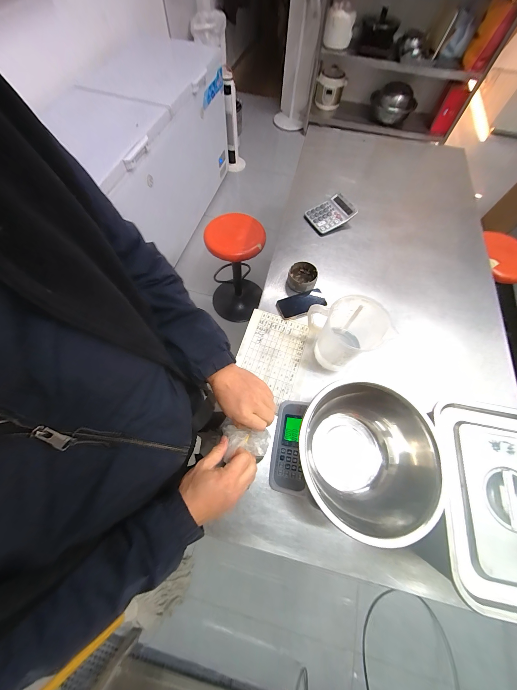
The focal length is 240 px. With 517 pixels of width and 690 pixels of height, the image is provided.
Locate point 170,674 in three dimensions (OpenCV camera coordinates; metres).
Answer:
(-0.362, 1.350, 0.978)

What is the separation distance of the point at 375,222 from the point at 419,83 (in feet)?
6.119

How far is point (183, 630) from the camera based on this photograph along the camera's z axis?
4.095 ft

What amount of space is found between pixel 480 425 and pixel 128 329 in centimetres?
69.2

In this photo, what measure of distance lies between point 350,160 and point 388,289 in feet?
1.667

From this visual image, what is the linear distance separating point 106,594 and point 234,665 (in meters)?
1.556

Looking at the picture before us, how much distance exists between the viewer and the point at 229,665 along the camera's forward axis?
3.811ft

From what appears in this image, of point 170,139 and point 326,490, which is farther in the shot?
point 170,139

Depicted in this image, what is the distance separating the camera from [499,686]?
43.86 inches

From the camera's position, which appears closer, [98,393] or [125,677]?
[98,393]

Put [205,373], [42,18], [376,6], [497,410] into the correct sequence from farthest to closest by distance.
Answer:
[376,6] → [42,18] → [497,410] → [205,373]

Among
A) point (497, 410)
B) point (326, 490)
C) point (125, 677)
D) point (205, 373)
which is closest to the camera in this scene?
point (205, 373)

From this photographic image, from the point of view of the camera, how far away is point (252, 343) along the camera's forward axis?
76.3 centimetres

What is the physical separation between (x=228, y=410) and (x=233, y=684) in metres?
1.566

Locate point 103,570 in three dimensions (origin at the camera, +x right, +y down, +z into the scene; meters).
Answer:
(-0.182, 0.265, 0.279)

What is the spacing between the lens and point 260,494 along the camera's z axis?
588mm

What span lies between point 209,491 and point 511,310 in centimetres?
227.0

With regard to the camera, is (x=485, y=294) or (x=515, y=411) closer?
(x=515, y=411)

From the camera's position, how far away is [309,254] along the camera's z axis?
915 mm

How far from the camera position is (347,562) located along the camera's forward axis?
53.7 centimetres

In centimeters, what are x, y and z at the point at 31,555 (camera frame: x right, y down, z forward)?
(-18.3, 17.0, 19.2)

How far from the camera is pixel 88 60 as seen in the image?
51.33 inches

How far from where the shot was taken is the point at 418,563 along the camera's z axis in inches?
21.26
